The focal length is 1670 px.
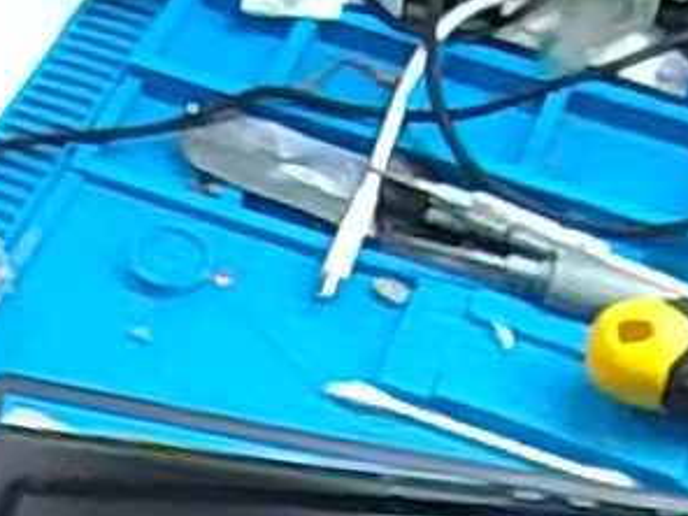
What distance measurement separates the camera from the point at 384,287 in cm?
46.2

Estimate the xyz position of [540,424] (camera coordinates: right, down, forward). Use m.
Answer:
(0.050, 0.042, 0.429)

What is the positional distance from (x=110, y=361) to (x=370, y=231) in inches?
3.34

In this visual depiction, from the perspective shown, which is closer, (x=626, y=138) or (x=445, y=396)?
(x=445, y=396)

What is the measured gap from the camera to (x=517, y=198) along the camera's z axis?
47.8 centimetres

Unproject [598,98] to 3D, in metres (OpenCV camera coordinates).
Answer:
(0.078, -0.049, 0.525)

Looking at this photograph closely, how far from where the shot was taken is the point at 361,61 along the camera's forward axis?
521 millimetres

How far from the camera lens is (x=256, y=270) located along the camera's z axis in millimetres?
465

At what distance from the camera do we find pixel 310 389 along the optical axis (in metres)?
0.438

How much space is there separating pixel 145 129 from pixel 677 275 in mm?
160

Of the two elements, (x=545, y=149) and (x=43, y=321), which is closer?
(x=43, y=321)

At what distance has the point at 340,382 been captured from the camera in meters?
0.438

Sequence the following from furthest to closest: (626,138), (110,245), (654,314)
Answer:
1. (626,138)
2. (110,245)
3. (654,314)

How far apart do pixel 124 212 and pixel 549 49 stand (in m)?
0.140

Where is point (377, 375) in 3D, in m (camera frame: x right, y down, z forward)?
(0.009, 0.031, 0.440)

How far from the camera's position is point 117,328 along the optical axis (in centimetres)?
44.5

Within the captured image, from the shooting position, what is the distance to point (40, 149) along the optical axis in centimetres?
48.5

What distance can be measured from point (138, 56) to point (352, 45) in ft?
0.220

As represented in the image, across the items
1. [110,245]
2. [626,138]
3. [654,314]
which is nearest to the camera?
[654,314]

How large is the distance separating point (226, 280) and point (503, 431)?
3.49 inches

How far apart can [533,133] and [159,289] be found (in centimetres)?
12.7

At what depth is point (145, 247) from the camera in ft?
1.528

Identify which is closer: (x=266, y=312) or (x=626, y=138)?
(x=266, y=312)
